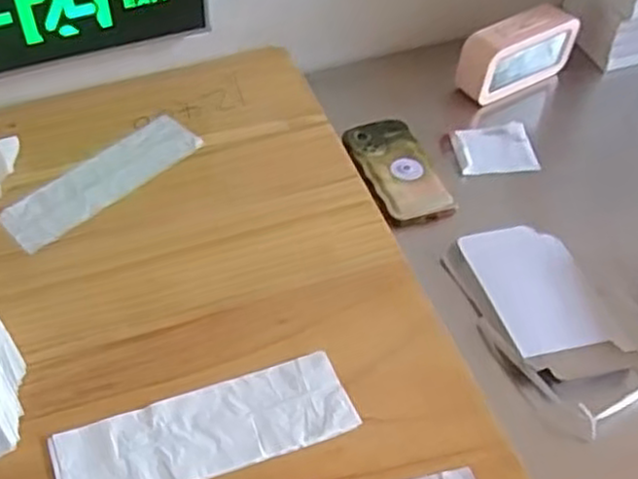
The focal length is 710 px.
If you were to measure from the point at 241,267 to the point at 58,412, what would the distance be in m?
0.233

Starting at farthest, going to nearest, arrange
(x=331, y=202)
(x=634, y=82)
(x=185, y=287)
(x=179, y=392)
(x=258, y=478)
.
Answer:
1. (x=634, y=82)
2. (x=331, y=202)
3. (x=185, y=287)
4. (x=179, y=392)
5. (x=258, y=478)

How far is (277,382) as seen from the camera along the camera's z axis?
0.624 m

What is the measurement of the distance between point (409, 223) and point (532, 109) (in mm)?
311

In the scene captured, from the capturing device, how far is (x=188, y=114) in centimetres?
89.5

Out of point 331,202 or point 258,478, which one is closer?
point 258,478

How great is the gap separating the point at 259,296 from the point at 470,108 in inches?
17.44

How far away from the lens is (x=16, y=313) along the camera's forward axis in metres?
0.659

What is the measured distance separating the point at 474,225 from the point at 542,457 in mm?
610

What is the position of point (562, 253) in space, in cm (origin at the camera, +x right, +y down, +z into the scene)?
(24.2, 2.0, 80.0)

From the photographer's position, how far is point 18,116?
868 millimetres

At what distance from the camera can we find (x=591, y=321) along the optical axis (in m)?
0.748

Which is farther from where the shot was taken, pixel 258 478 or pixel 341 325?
pixel 341 325

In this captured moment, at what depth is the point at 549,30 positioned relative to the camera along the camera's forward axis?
969 mm

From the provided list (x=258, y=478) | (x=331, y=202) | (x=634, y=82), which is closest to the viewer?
(x=258, y=478)

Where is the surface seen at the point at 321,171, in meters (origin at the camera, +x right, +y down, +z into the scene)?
(-0.002, -0.071, 0.802)

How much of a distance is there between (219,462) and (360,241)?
0.897 ft

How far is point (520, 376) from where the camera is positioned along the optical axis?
0.708 meters

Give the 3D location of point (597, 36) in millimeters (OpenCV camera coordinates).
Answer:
(347, -254, 1062)

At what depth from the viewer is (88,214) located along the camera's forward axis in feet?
2.488

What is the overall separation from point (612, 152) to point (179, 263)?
0.686 metres

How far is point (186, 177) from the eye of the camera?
79.3 cm

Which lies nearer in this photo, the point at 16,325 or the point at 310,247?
the point at 16,325
